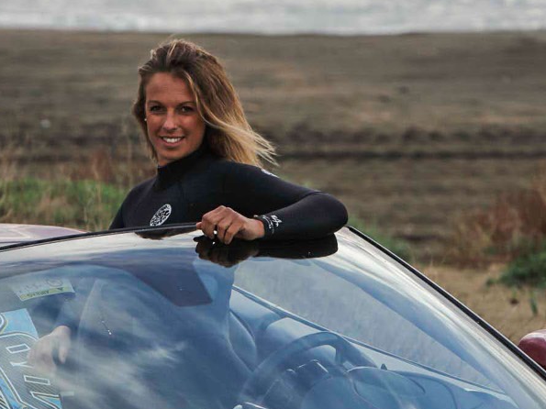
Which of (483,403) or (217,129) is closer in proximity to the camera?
(483,403)

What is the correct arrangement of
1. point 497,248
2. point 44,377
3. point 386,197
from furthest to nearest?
1. point 386,197
2. point 497,248
3. point 44,377

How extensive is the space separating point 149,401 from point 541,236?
668 inches

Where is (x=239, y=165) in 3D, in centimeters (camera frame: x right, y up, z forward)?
(-9, 11, 781)

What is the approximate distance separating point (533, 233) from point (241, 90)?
55.3 ft

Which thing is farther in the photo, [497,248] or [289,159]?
[289,159]

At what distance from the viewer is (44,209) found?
18249 mm

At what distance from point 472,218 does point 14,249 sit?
1762 cm

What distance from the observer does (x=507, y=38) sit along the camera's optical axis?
4953cm

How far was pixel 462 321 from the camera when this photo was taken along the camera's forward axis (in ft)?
20.3

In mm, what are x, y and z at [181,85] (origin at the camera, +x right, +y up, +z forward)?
(-277, 358, 8217)

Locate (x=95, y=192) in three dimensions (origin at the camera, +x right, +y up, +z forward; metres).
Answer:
(-1.26, 0.09, 19.38)

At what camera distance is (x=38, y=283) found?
548 centimetres

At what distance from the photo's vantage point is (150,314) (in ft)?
17.8

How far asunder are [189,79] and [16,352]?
10.1 ft

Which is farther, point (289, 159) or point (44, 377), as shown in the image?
point (289, 159)

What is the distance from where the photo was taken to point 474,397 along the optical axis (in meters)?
5.60

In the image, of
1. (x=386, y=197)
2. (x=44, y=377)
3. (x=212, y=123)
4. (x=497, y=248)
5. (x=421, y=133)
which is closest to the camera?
(x=44, y=377)

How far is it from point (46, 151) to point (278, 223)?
23.0m

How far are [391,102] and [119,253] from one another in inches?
1241

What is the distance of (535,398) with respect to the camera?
5753 mm

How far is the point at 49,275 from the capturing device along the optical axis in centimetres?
555

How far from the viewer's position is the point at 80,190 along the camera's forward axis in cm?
1969
